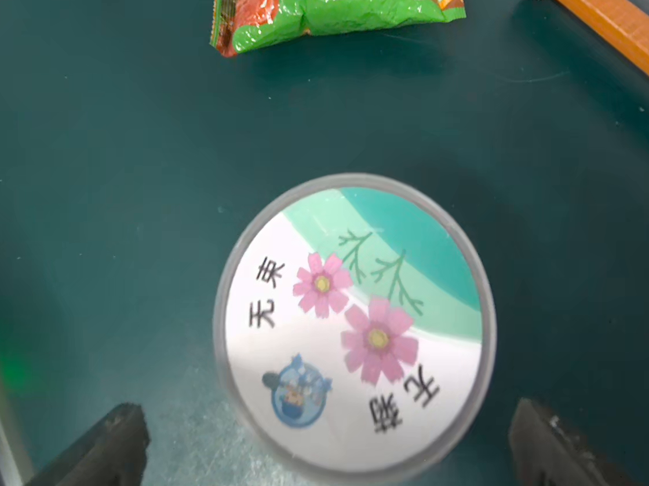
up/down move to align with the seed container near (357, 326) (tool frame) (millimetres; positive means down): -7
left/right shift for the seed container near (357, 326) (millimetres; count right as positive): 9
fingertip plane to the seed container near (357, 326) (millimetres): 26
